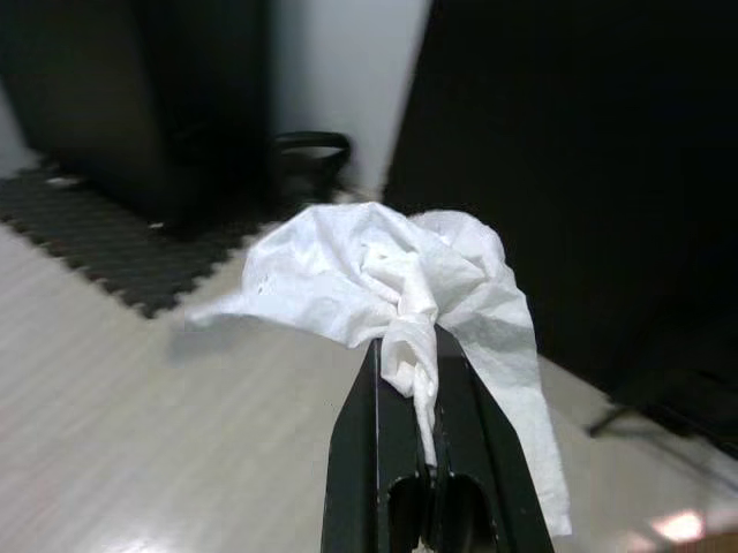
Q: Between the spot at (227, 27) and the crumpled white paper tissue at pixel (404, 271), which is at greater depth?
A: That would be the spot at (227, 27).
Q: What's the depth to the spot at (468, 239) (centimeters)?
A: Approximately 13.2 centimeters.
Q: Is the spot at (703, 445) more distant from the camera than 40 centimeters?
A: yes
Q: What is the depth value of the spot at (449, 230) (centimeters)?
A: 13.7 centimeters from the camera.
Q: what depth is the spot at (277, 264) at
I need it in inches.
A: Its depth is about 5.0 inches.
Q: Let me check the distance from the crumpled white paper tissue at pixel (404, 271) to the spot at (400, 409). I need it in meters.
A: Around 0.044 meters, point to point.
